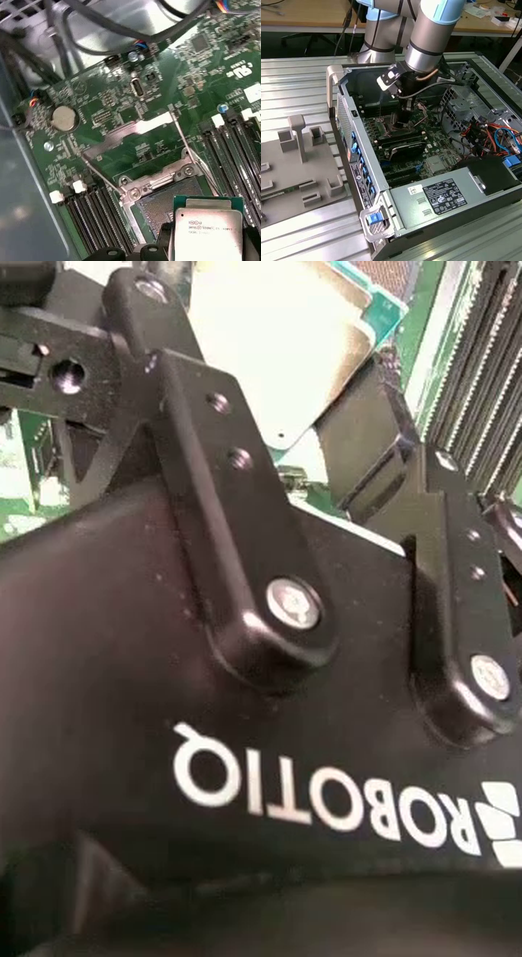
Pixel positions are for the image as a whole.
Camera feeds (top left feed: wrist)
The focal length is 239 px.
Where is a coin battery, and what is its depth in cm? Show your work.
Position in the image: (62, 118)
Opposite edges: (52, 114), (78, 123)
Apparent span = √((78 - 52)² + (123 - 114)²) = 28 px
Physical span ≈ 2.2 cm
Distance = focal length × physical span / apparent span = 239 × 2.2 / 28 = 18.8 cm
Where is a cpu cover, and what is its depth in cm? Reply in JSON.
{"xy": [138, 127], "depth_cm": 19.0}
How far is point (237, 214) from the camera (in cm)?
13.8
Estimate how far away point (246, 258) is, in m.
0.128
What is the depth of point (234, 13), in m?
0.167
